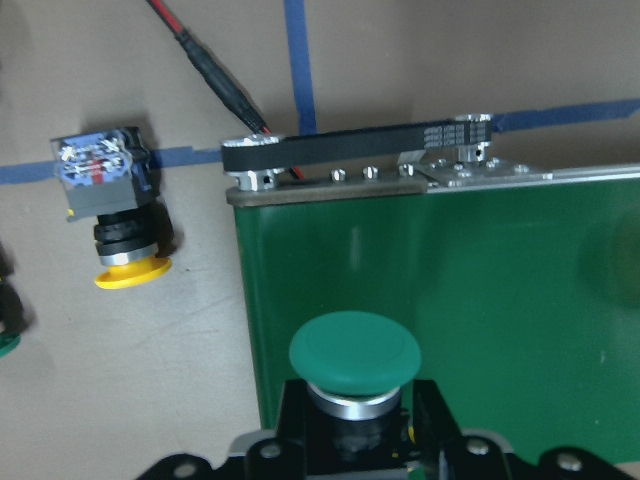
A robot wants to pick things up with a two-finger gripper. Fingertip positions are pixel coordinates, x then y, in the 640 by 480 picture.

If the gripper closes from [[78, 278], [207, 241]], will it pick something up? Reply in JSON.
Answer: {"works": true}

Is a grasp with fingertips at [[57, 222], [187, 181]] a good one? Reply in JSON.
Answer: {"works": true}

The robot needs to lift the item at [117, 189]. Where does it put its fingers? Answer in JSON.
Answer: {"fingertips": [[64, 213], [178, 192]]}

